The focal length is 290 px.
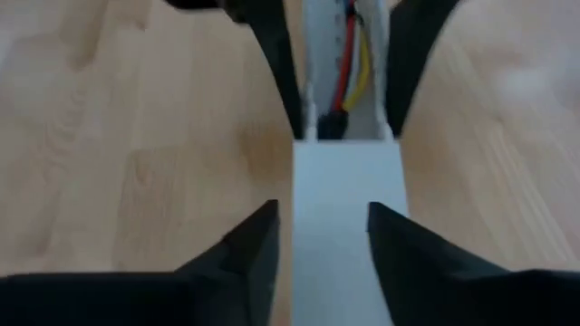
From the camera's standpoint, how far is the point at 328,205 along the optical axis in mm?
131

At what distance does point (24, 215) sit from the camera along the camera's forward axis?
191 millimetres

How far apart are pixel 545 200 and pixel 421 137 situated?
8.1cm

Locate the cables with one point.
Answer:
[349, 77]

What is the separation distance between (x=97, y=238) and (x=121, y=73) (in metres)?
0.136

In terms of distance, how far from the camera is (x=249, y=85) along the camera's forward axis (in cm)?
22.9

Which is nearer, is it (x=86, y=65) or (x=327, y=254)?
(x=327, y=254)

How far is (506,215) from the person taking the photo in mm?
176

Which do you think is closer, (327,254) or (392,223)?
(392,223)

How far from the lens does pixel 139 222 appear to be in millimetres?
186

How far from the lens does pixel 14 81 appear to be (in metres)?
0.244

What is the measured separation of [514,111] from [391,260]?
0.194 meters

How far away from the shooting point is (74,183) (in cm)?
19.9

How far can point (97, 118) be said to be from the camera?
0.222 metres

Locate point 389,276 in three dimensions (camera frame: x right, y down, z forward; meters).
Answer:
(0.028, 0.033, 0.085)

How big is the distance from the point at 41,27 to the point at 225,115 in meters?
0.215

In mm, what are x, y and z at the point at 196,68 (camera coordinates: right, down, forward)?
(-78, -78, 239)

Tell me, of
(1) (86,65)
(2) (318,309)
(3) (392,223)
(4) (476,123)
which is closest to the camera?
(3) (392,223)
